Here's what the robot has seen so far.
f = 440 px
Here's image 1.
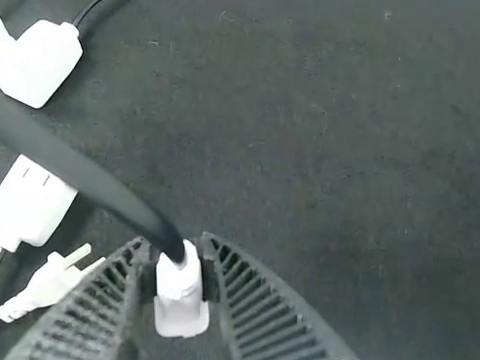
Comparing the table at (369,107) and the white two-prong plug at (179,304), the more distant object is the table.
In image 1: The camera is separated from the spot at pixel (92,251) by 21.1 centimeters.
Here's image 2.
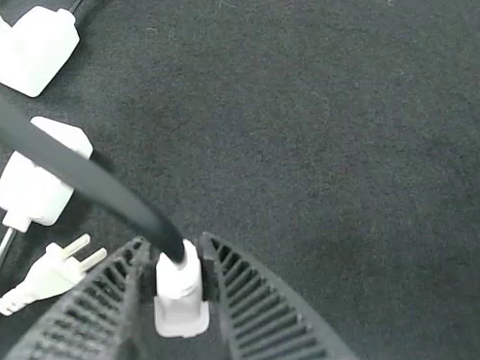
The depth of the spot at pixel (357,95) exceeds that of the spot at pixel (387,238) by 3.4 centimeters.
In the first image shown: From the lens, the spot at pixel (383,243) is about 21.4 centimeters away.
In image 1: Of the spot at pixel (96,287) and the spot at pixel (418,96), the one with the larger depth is the spot at pixel (418,96).
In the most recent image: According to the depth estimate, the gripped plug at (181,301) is 11.7 centimeters from the camera.
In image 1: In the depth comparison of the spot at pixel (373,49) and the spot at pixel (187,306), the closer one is the spot at pixel (187,306).
